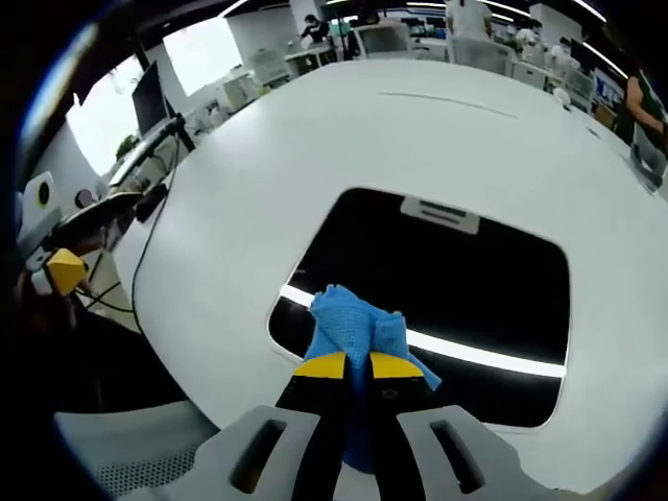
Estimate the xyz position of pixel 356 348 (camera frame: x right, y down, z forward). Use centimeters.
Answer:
(0.4, 4.7, 10.5)

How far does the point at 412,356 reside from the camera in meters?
0.115

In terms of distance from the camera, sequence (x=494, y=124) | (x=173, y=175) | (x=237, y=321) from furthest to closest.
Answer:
(x=173, y=175) > (x=494, y=124) > (x=237, y=321)

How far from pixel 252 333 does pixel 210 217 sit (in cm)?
17.8

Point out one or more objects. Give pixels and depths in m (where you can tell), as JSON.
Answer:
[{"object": "blue cloth", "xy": [356, 328], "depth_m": 0.113}, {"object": "mirror", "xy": [459, 282]}]

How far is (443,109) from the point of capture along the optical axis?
0.303 m

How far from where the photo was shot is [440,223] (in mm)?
171

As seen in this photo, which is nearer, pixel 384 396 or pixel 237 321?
pixel 384 396

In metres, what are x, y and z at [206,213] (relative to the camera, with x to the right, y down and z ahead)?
(-0.194, -0.059, 0.254)

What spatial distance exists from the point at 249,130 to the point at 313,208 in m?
0.336

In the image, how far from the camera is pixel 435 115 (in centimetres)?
29.0

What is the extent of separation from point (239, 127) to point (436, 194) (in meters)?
0.491

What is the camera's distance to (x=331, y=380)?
0.260 ft

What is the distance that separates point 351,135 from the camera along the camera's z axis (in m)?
0.282

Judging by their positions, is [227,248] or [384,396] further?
[227,248]

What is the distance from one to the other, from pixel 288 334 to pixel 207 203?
243 millimetres

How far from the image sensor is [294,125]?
34.2 centimetres

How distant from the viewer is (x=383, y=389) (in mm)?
72
